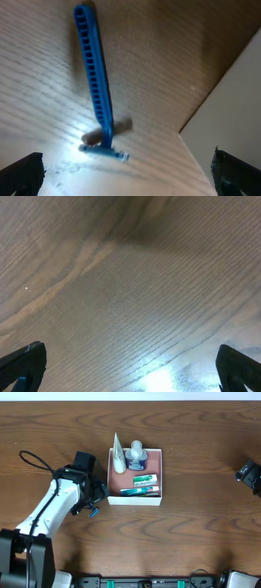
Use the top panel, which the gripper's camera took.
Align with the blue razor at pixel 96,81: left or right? left
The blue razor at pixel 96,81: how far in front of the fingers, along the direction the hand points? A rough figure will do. approx. 5 cm
